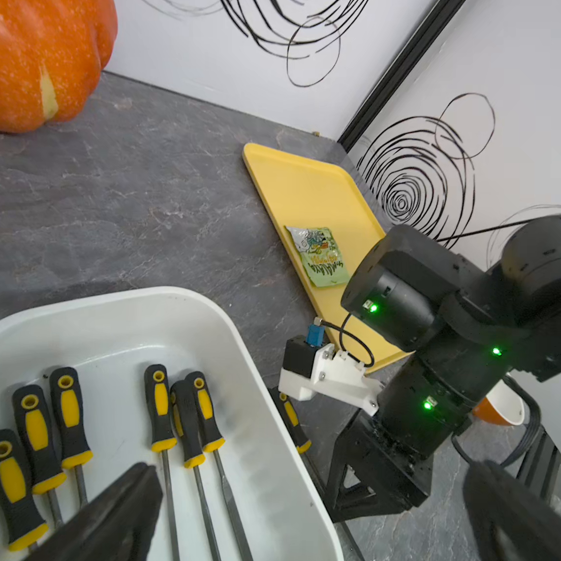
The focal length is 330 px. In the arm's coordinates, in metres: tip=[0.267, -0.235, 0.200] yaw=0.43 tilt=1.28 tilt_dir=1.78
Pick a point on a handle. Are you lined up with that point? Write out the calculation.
Handle: pixel (1, 450)
Spot straight below the gripper: (138, 548)
Error right in the picture ≈ -0.091 m
Error up in the picture ≈ 0.036 m
Picture right, in the arm's axes = (cos(yaw), sin(yaw)) = (cos(0.43), sin(0.43)) = (0.909, 0.417)
Picture up, in the arm's axes = (-sin(yaw), cos(yaw)) = (-0.417, 0.909)
Move = error right × picture right + error up × picture up = -0.091 × (0.909, 0.417) + 0.036 × (-0.417, 0.909) = (-0.098, -0.005) m
New position = tip + move = (0.267, -0.235) + (-0.098, -0.005) = (0.169, -0.240) m
Length of the move = √((-0.098)² + (-0.005)²) = 0.098 m
Lined up (within 0.02 m)? 0.098 ≥ 0.02, so no
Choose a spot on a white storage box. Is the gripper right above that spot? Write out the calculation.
White storage box: pixel (116, 332)
Spot straight below the gripper: (138, 548)
Error right in the picture ≈ -0.062 m
Error up in the picture ≈ 0.116 m
Picture right, in the arm's axes = (cos(yaw), sin(yaw)) = (cos(0.43), sin(0.43)) = (0.909, 0.417)
Picture up, in the arm's axes = (-sin(yaw), cos(yaw)) = (-0.417, 0.909)
Move = error right × picture right + error up × picture up = -0.062 × (0.909, 0.417) + 0.116 × (-0.417, 0.909) = (-0.105, 0.080) m
New position = tip + move = (0.267, -0.235) + (-0.105, 0.080) = (0.162, -0.155) m
Length of the move = √((-0.105)² + 0.080²) = 0.132 m
Lined up (within 0.02 m)? 0.132 ≥ 0.02, so no
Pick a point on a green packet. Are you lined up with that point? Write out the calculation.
Green packet: pixel (316, 244)
Spot straight below the gripper: (138, 548)
Error right in the picture ≈ 0.134 m
Error up in the picture ≈ 0.350 m
Picture right, in the arm's axes = (cos(yaw), sin(yaw)) = (cos(0.43), sin(0.43)) = (0.909, 0.417)
Picture up, in the arm's axes = (-sin(yaw), cos(yaw)) = (-0.417, 0.909)
Move = error right × picture right + error up × picture up = 0.134 × (0.909, 0.417) + 0.350 × (-0.417, 0.909) = (-0.024, 0.374) m
New position = tip + move = (0.267, -0.235) + (-0.024, 0.374) = (0.243, 0.139) m
Length of the move = √((-0.024)² + 0.374²) = 0.375 m
Lined up (within 0.02 m)? 0.375 ≥ 0.02, so no
